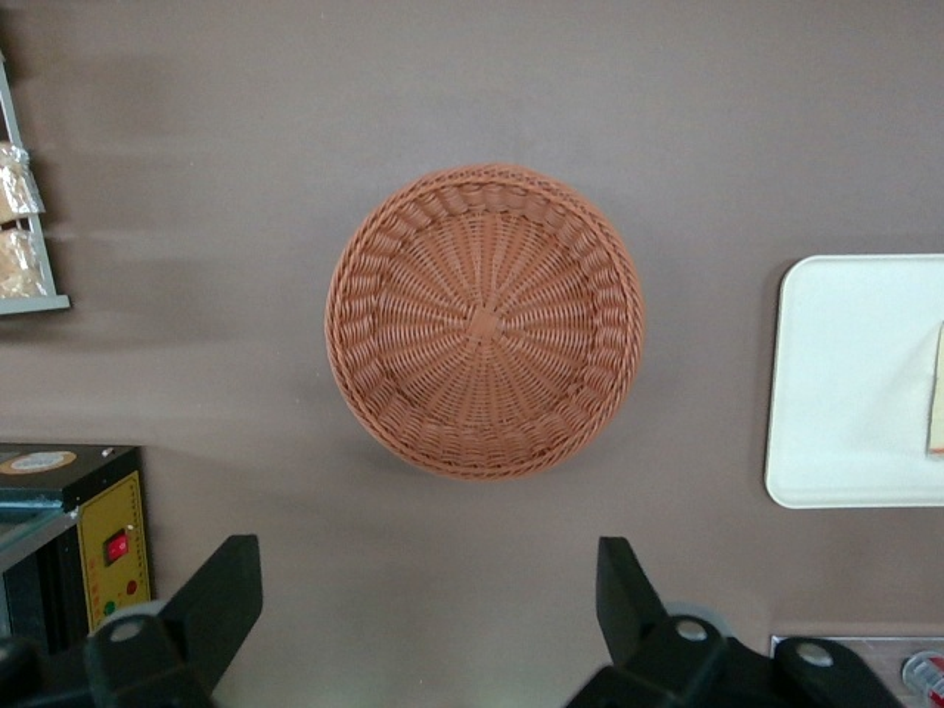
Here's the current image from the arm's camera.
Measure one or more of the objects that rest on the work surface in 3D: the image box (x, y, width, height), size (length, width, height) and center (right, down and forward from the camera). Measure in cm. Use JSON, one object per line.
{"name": "round wicker basket", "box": [326, 164, 319, 317], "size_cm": [28.3, 28.2, 5.8], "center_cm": [1.0, -2.7, 55.2]}

